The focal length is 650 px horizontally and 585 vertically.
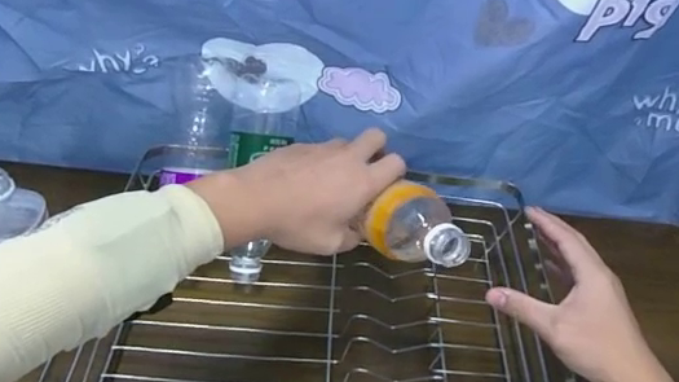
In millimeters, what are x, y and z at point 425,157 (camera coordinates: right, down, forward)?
(97, -42, 728)

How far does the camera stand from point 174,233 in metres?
0.382

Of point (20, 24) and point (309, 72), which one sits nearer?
point (20, 24)

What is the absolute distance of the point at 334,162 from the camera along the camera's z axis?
1.511ft

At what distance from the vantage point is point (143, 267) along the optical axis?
0.370m

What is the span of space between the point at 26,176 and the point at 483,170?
0.558 meters

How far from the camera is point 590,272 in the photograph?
18.86 inches

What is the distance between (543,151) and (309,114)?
28.0 cm

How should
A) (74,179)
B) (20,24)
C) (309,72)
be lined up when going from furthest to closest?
(74,179)
(309,72)
(20,24)

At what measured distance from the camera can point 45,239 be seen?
1.146 feet

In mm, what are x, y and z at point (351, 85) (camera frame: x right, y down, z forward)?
(12, -123, 669)

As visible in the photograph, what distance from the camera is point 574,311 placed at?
46.5 cm

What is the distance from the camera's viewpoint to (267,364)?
1.971 ft

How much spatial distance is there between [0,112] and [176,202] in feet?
1.428

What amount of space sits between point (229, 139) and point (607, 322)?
1.264ft

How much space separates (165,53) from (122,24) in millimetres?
53

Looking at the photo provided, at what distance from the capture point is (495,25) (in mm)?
576

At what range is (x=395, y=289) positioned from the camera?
27.08 inches

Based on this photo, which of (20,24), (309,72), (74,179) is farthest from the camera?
(74,179)

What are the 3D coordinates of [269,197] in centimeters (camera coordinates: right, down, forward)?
(-4.7, 0.5, 43.9)

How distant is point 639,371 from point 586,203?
1.414ft

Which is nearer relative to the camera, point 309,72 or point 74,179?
point 309,72
